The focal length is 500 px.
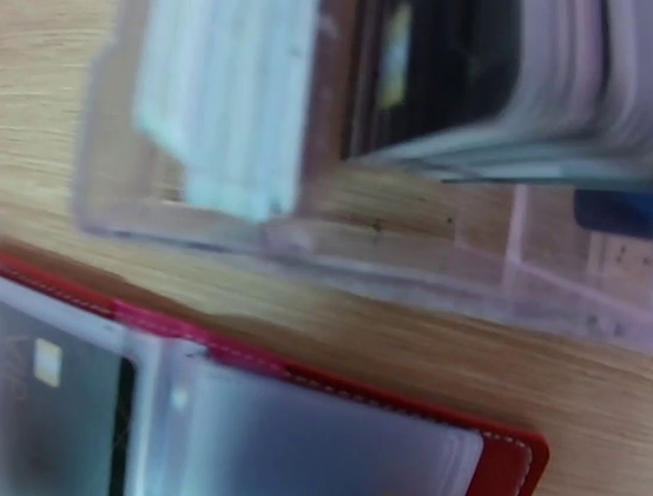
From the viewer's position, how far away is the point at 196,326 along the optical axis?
0.106 metres

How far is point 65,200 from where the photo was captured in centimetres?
11.2

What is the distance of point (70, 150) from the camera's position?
11.1 cm

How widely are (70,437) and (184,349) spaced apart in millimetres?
44

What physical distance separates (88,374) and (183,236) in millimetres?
41

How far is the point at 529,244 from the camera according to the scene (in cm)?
8.9

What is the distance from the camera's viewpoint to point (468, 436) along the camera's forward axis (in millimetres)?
89

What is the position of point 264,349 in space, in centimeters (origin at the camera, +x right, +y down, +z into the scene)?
(-1.3, 2.1, 10.2)

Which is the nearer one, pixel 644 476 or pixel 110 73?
pixel 644 476

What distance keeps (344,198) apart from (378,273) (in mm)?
16

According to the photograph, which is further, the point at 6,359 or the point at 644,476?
the point at 6,359

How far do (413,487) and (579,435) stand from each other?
3.7 centimetres

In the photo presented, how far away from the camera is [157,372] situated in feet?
0.332

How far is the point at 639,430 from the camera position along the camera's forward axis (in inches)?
3.33

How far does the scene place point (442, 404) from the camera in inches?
3.72

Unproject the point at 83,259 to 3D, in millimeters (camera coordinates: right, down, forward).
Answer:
(-60, 2, 112)

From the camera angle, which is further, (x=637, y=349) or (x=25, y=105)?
(x=25, y=105)

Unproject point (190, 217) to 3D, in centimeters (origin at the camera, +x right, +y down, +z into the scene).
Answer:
(-2.9, -0.7, 10.4)

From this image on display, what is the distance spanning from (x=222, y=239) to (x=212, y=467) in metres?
0.050

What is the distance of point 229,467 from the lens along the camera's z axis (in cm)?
9.9
